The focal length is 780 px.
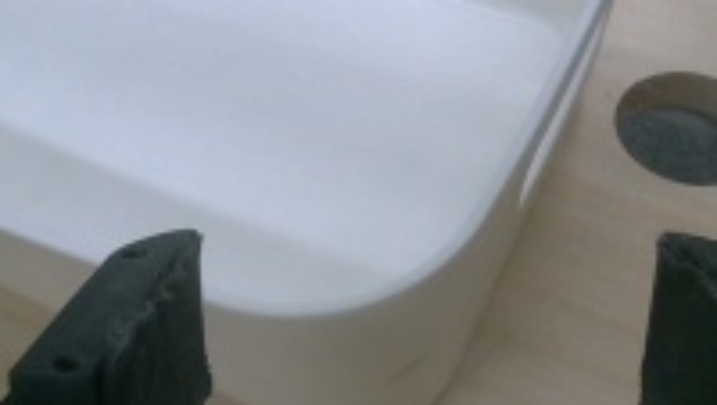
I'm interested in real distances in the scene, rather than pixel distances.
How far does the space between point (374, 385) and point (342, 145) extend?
11.7 cm

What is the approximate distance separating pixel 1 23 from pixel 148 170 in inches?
4.21

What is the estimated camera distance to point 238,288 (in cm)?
24.5

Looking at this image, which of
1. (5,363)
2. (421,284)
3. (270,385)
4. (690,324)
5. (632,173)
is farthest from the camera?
(632,173)

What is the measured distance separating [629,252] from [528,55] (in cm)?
8.9

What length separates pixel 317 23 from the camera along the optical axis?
309 millimetres

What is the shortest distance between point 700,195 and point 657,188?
0.014 metres

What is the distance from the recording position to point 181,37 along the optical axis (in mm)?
309

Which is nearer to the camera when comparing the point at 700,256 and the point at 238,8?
the point at 700,256

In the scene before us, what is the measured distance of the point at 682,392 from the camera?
8.7 cm

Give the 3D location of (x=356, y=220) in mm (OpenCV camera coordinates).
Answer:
(-1, 6, 257)

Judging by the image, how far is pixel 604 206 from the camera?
0.254 metres

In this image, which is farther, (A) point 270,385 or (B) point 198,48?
(B) point 198,48

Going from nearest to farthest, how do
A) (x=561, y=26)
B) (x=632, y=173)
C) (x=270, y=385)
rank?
(x=270, y=385), (x=632, y=173), (x=561, y=26)

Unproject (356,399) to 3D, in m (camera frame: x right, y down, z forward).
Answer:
(0.000, 0.046, 0.181)

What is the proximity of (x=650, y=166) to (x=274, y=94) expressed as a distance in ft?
0.445

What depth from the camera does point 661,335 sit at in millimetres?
91

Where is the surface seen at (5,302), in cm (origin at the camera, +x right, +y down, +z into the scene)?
(-11.3, 3.2, 24.6)

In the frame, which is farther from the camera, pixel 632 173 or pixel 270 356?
pixel 632 173

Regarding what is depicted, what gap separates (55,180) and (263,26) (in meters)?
0.100

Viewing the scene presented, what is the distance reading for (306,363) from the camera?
6.18 inches

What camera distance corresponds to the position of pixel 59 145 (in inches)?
11.11

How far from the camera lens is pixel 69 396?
6.4 centimetres
